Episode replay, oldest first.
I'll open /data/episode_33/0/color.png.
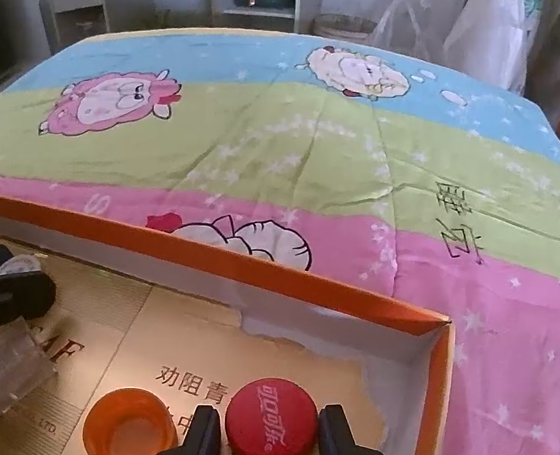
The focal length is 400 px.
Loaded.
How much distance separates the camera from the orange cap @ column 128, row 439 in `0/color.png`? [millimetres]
109 millimetres
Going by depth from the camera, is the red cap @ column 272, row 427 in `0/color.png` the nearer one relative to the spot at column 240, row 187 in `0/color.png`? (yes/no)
Yes
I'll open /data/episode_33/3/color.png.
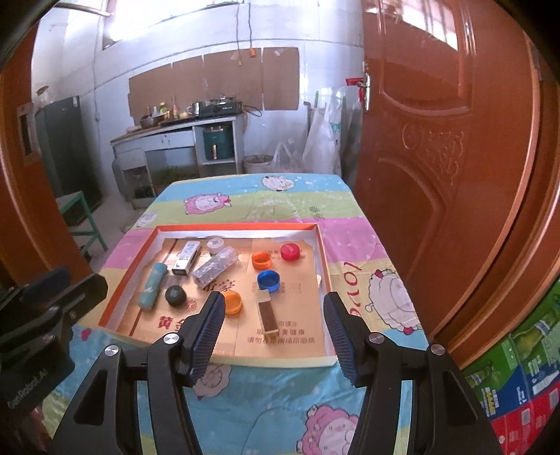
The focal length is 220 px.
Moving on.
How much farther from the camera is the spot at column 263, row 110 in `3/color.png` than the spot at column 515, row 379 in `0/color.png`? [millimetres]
1642 millimetres
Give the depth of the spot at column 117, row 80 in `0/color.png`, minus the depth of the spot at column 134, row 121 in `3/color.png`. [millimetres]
-1420 millimetres
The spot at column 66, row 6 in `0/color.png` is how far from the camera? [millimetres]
1441 millimetres
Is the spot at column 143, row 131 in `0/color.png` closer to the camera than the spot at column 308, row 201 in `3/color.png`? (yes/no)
Yes
